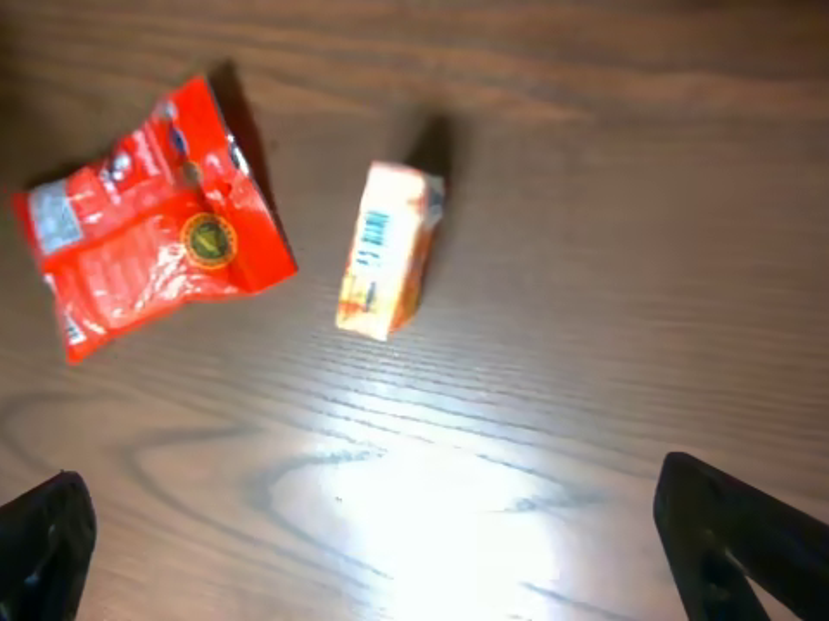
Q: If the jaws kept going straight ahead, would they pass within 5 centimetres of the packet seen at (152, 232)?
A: no
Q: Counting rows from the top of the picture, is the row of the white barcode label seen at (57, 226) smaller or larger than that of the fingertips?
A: smaller
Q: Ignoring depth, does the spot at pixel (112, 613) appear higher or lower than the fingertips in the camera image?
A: lower
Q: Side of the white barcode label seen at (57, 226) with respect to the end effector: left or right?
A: left
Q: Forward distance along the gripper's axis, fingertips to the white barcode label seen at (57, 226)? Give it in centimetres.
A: 22.9 centimetres
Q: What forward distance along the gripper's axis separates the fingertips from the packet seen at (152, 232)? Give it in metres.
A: 0.207 metres
